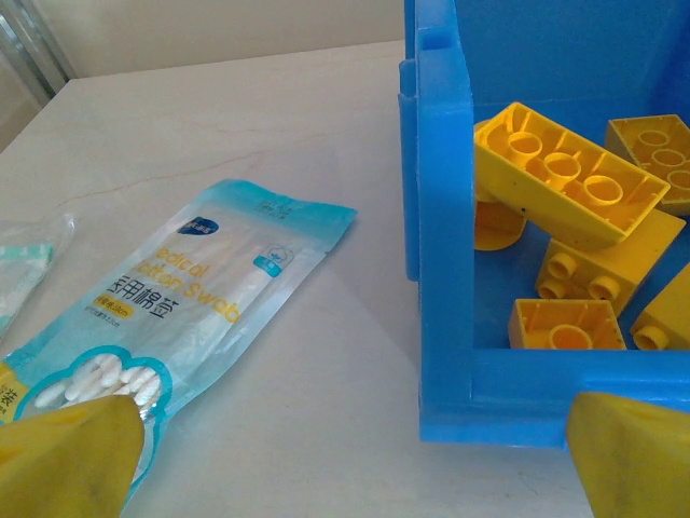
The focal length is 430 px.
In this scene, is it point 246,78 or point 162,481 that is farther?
point 246,78

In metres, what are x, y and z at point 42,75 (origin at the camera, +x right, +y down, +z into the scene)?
(-0.293, -0.177, 0.406)

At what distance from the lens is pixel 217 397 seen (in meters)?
0.17

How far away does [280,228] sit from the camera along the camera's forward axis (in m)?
0.22

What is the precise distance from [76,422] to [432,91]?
0.09 m

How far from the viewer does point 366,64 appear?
0.34m

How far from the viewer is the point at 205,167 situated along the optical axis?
273 millimetres

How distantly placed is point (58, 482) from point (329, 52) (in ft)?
1.22

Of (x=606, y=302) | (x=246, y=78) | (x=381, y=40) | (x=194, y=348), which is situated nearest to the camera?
(x=606, y=302)

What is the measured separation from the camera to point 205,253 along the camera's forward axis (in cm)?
20.7

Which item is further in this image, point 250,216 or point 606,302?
point 250,216

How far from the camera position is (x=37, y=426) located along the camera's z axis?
0.251ft

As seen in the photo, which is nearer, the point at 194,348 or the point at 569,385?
the point at 569,385

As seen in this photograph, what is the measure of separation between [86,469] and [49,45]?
46.9 cm

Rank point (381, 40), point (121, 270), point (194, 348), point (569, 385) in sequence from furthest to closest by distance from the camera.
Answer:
point (381, 40) → point (121, 270) → point (194, 348) → point (569, 385)

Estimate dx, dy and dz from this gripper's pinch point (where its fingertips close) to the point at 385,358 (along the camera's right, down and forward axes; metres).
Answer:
(0.014, 0.005, 0.077)

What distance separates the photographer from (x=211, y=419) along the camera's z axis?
0.530 feet

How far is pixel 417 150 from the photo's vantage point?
0.09m

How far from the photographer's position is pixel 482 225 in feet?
0.64

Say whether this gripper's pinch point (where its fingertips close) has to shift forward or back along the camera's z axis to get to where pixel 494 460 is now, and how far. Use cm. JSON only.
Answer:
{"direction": "forward", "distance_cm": 4.7}

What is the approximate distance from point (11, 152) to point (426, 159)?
0.36 meters

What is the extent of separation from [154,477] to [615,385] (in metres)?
0.15

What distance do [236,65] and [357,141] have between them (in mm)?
174

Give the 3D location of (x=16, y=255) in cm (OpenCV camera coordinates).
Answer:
(-18.0, -0.2, 22.9)

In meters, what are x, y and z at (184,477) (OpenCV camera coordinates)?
(-0.057, 0.077, 0.148)

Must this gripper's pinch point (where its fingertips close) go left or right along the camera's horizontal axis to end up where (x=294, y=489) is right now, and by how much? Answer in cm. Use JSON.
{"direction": "left", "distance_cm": 1.9}

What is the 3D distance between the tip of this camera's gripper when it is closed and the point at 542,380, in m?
0.05
